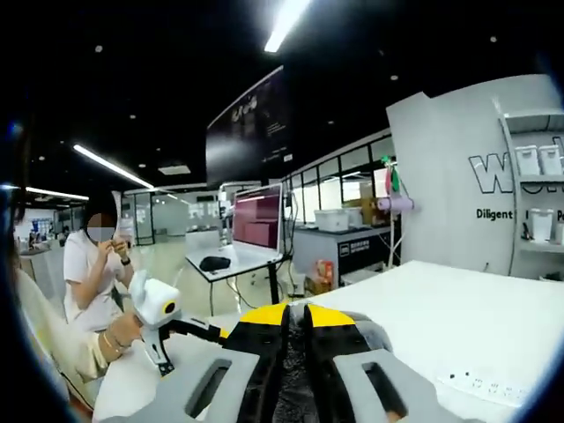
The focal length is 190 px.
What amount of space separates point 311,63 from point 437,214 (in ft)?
7.825

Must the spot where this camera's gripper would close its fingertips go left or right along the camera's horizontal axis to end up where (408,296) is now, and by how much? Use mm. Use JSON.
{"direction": "right", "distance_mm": 354}

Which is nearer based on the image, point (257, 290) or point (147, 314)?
point (147, 314)

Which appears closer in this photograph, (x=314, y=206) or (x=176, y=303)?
(x=176, y=303)

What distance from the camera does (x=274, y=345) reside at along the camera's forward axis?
6.6 centimetres

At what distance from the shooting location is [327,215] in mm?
2288

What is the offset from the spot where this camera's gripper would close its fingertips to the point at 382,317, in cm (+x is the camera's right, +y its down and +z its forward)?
(22.2, 19.8, 26.9)

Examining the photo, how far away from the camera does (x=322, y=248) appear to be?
7.538 ft

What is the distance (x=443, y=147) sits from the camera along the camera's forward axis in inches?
65.88

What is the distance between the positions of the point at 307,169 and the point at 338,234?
4.192m

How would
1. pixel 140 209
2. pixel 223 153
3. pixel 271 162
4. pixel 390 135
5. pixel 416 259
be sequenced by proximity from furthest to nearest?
pixel 140 209 > pixel 390 135 > pixel 416 259 > pixel 223 153 > pixel 271 162

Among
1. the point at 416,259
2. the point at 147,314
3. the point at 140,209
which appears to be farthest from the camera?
the point at 140,209

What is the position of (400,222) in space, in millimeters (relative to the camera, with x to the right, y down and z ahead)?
(1540, 32, 2366)

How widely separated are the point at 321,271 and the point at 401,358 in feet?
6.469

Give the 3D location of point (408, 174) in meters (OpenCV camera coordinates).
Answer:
(1.596, -0.629, 2.176)

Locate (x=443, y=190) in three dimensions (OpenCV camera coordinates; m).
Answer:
(1.909, -0.375, 1.776)

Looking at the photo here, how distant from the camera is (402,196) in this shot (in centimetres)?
198.4

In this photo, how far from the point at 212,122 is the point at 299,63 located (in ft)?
5.017

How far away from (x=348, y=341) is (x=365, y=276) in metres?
2.255

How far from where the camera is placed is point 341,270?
82.77 inches

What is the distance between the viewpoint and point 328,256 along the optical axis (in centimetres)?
220.1

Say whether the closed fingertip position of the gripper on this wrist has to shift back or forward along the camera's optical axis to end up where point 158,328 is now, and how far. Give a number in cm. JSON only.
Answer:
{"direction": "forward", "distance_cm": 6.0}

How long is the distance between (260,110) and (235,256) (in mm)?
514

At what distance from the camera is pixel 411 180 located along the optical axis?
2.142 meters

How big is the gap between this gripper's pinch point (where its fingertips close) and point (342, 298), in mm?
483

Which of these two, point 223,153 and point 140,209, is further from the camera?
point 140,209

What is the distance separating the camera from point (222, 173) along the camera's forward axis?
2.501ft
